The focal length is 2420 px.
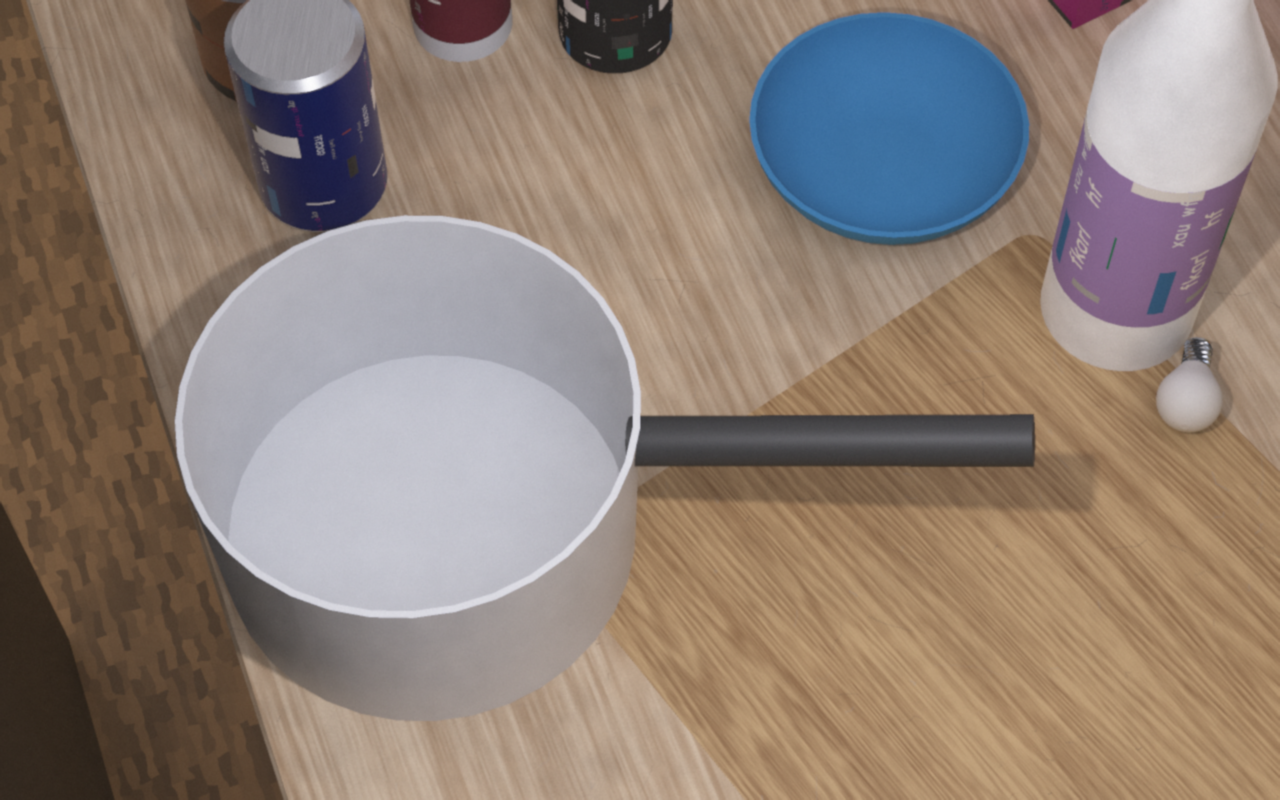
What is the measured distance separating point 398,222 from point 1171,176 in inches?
13.43

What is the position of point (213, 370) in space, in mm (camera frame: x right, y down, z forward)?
(-190, -13, 1078)

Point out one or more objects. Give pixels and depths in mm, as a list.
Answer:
- bulb [1191, 390]: 1142 mm
- pot [457, 461]: 1155 mm

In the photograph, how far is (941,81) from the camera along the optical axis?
1255mm

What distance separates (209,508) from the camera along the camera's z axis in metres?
1.084

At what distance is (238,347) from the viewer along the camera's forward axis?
1094 millimetres

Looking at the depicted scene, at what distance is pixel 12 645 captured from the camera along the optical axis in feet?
5.167

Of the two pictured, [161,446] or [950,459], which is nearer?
[950,459]

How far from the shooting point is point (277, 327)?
111.4 cm

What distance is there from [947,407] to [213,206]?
15.17 inches

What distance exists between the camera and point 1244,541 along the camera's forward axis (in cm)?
113.5

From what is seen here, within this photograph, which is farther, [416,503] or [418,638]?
[416,503]

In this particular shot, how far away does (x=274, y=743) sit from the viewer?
1087mm

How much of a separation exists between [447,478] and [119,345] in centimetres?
111.4

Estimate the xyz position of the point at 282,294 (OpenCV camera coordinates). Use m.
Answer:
(-0.162, -0.048, 1.099)

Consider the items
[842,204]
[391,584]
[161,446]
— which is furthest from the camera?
[161,446]

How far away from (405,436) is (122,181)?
217mm

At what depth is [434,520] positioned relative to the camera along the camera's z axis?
113.9cm
